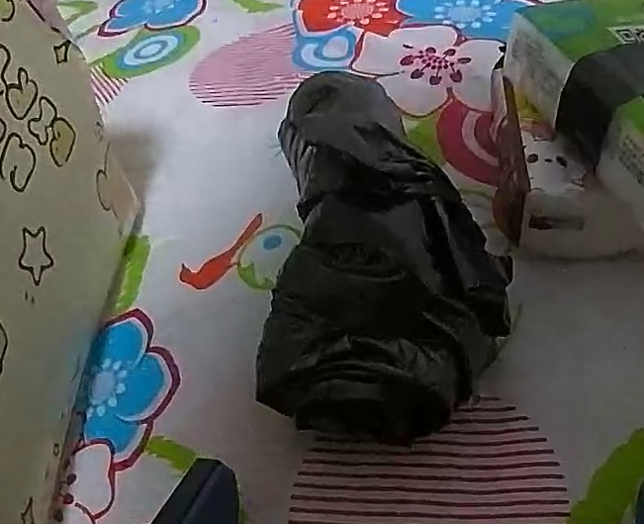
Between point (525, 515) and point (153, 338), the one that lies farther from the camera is point (153, 338).
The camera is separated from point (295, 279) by 5.1 inches.
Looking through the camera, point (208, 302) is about 6.3 inches away.
